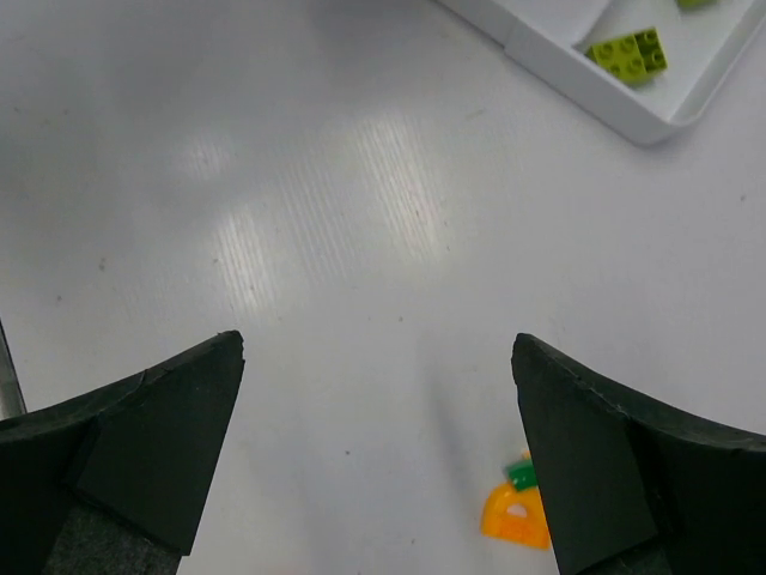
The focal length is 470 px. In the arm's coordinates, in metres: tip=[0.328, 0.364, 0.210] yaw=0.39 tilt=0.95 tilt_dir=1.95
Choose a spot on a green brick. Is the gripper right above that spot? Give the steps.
Green brick: pixel (634, 56)
Going straight down, the gripper lands at: (385, 329)
Error right in the picture ~ 0.174 m
Error up in the picture ~ 0.189 m
Picture right, in the arm's axes = (cos(yaw), sin(yaw)) = (cos(0.39), sin(0.39)) = (0.925, 0.380)
Picture up, in the arm's axes = (-sin(yaw), cos(yaw)) = (-0.380, 0.925)
Move = error right * picture right + error up * picture up = 0.174 * (0.925, 0.380) + 0.189 * (-0.380, 0.925) = (0.089, 0.241) m
Target = tip + move = (0.328, 0.364) + (0.089, 0.241) = (0.417, 0.605) m
Distance to move = sqrt(0.089**2 + 0.241**2) = 0.257 m
Lined up (within 0.02 m)? 0.257 >= 0.02, so no
